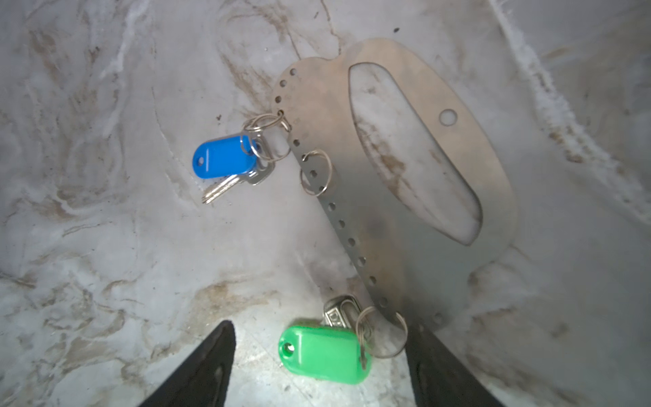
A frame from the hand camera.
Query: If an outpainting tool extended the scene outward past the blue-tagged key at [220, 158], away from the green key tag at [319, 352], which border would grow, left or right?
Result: Left
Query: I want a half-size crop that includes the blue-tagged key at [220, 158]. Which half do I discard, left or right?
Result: Right
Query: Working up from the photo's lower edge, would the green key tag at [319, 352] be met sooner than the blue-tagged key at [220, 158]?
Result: Yes
